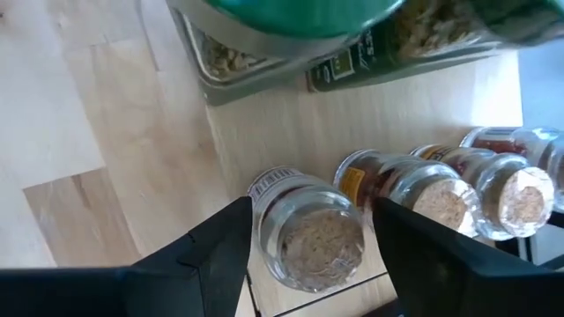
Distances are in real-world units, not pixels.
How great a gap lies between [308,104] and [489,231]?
0.349ft

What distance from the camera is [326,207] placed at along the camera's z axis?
0.100 meters

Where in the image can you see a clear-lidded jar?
[310, 239]

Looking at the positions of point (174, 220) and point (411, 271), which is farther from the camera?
point (174, 220)

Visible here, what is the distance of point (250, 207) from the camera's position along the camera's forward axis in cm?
10.1

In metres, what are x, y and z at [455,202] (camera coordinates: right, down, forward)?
(0.071, 0.018, 0.120)

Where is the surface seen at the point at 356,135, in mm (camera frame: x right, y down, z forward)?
(38, -14, 158)

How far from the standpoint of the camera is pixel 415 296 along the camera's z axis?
78 mm

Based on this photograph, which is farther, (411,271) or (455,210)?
(455,210)

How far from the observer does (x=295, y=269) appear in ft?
0.322

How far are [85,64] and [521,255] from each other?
0.344 meters

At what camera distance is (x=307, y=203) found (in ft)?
0.338

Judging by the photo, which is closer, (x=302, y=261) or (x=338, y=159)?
(x=302, y=261)

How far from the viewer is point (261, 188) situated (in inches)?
5.19

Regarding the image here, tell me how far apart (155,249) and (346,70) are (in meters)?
0.157

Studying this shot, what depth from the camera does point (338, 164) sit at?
0.515 feet

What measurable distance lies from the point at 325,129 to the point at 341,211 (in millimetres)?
62

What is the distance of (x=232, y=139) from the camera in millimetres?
142
